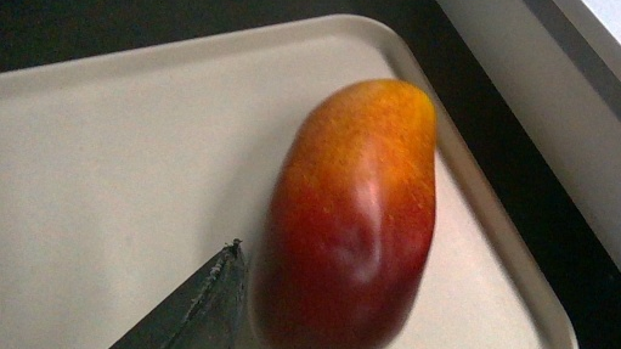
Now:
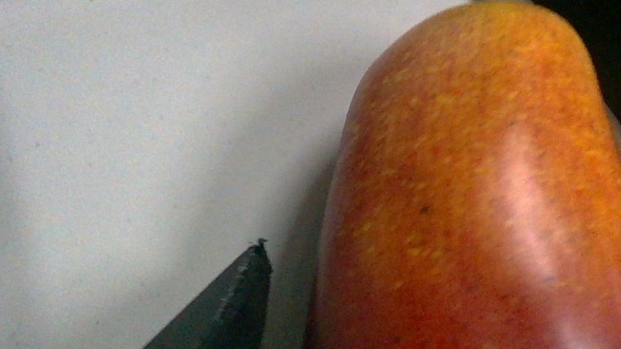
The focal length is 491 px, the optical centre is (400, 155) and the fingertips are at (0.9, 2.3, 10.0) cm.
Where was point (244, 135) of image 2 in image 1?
[253, 149]
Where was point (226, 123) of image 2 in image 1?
[240, 144]
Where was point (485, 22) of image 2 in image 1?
[364, 89]
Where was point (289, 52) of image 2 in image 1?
[279, 104]
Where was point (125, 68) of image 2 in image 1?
[181, 118]
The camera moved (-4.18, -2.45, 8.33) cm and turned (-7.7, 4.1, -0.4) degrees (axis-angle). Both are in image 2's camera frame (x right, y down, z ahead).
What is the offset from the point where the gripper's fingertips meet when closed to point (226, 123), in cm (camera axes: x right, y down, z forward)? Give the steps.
In image 1: (240, 144)
Lens distortion: small
With the camera's turn undone = (240, 144) rotated by (7.7, -4.1, 0.4) degrees = (198, 75)
Shift in y = 75 − 123 = -48 px
Pixels from centre = 75 − 155 = -80 px
Depth = (focal length × move down − pixels from centre × move ahead) / shift = (491 × (-2.45) − (-80) × 8.33) / (-48) = (-1202.95 − (-666.4)) / (-48) = -536.55 / (-48) = 11.2 cm
Right of the camera = (x − centre x) × depth / focal length = (226 − 400) × 11.2 / 491 = -4.0 cm
Down from the camera = (y − centre y) × depth / focal length = (123 − 155) × 11.2 / 491 = -0.7 cm
From the fingertips = (right, down, depth) − fingertips = (-4.0, -0.7, 11.2) − (0.9, 2.3, 10.0) = (-4.9, -3.0, 1.2) cm
Between the fingers? no
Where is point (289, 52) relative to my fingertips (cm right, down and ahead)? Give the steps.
In image 1: (279, 104)
Lens distortion: small
With the camera's turn undone = (279, 104) rotated by (7.7, -4.1, 0.4) degrees = (238, 33)
Shift in x = 238 − 289 = -51 px
Pixels from centre = 238 − 400 = -162 px
Depth = (focal length × move right − pixels from centre × move ahead) / shift = (491 × (-4.18) − (-162) × 8.33) / (-51) = (-2052.38 − (-1349.46)) / (-51) = -702.92 / (-51) = 13.8 cm
Right of the camera = (x − centre x) × depth / focal length = (289 − 400) × 13.8 / 491 = -3.1 cm
Down from the camera = (y − centre y) × depth / focal length = (52 − 155) × 13.8 / 491 = -2.9 cm
From the fingertips = (right, down, depth) − fingertips = (-3.1, -2.9, 13.8) − (0.9, 2.3, 10.0) = (-4.0, -5.2, 3.8) cm
Between the fingers? no
